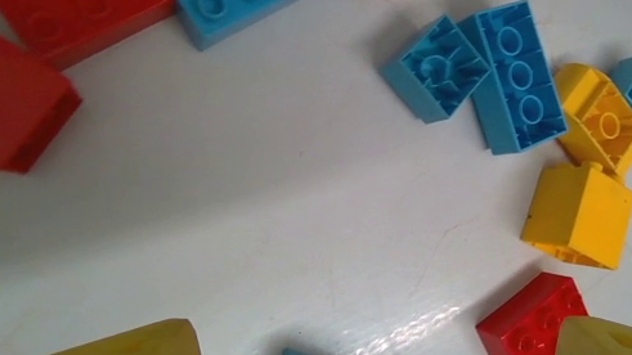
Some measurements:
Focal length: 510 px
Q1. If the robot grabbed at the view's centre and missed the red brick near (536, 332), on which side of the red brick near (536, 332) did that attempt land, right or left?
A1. left

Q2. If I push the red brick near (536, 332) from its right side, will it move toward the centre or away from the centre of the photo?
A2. toward the centre

